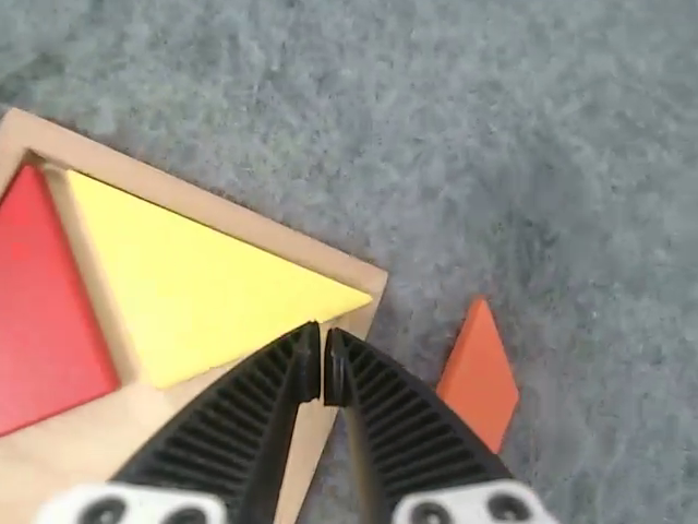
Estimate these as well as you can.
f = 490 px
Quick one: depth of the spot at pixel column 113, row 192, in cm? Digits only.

14.2

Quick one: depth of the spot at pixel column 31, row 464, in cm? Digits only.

13.5

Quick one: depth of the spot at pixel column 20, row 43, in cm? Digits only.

15.0

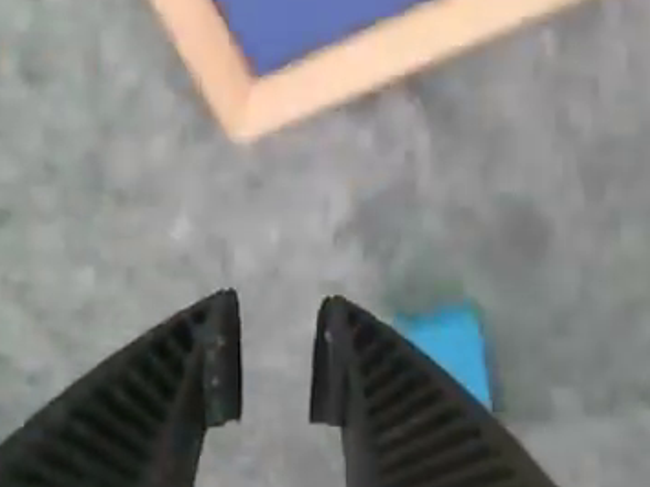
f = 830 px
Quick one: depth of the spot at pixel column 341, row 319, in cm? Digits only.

12.1

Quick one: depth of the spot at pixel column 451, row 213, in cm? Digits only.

17.2

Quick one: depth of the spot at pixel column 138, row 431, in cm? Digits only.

9.7

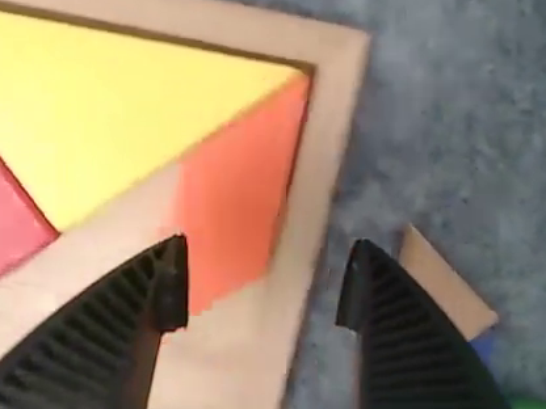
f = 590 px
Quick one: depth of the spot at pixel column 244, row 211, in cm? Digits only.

14.1

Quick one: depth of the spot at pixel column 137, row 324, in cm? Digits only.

9.6

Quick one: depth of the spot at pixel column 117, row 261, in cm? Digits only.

14.7

